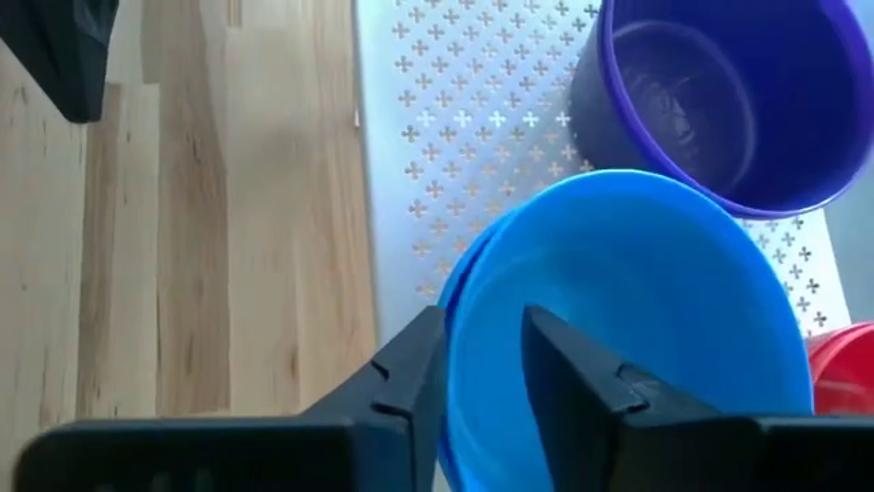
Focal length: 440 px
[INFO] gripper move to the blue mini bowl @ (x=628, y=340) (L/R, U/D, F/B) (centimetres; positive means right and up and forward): (5.9, -3.6, 4.9)
